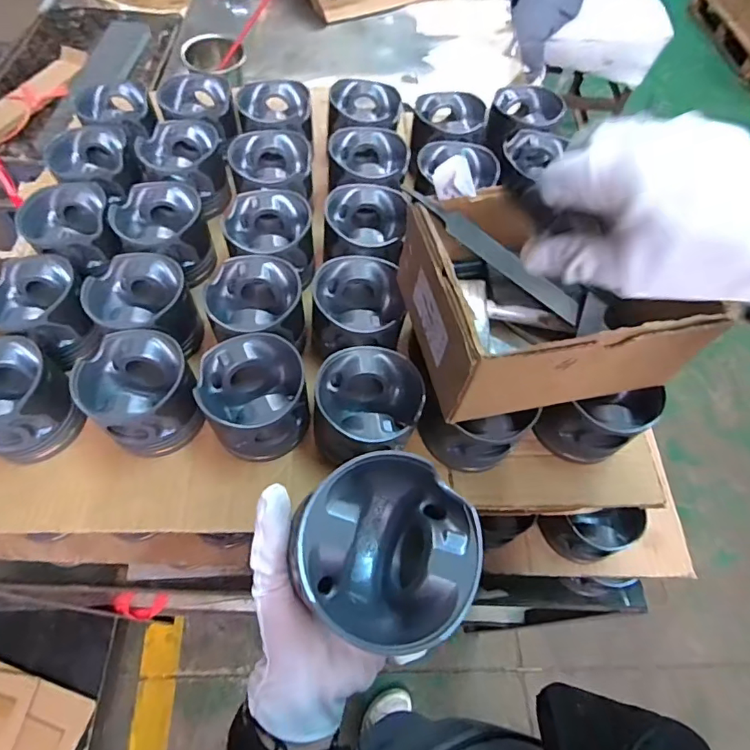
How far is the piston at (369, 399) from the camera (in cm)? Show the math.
Edge pixels: (341, 350), (340, 465)
Physical span ≈ 9.9 cm
Apparent span = √((341 - 340)² + (465 - 350)²) = 115 px
Focal length ≈ 490 px
Depth = focal length × physical span / apparent span = 490 × 9.9 / 115 = 42.2 cm
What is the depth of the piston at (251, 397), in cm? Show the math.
Edge pixels: (253, 333), (254, 462)
Physical span ≈ 11.2 cm
Apparent span = √((254 - 253)² + (462 - 333)²) = 129 px
Depth = focal length × physical span / apparent span = 490 × 11.2 / 129 = 42.5 cm
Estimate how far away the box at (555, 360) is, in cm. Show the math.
Edge pixels: (406, 312), (732, 314)
Physical span ≈ 25.7 cm
Apparent span = √((732 - 406)² + (314 - 312)²) = 326 px
Depth = focal length × physical span / apparent span = 490 × 25.7 / 326 = 38.6 cm
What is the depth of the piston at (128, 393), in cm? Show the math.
Edge pixels: (69, 383), (194, 383)
Physical span ≈ 10.9 cm
Apparent span = 194 - 69 = 125 px
Depth = focal length × physical span / apparent span = 490 × 10.9 / 125 = 42.7 cm
